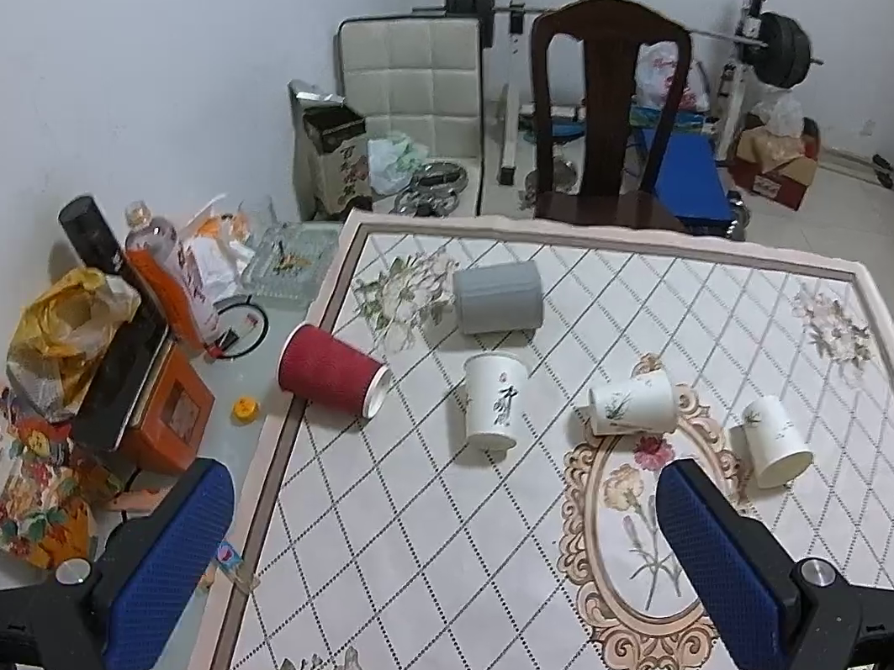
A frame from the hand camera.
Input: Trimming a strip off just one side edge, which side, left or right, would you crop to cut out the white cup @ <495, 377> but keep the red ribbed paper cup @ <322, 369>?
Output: right
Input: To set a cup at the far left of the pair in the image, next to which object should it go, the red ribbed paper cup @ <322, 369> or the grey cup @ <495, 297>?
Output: the red ribbed paper cup
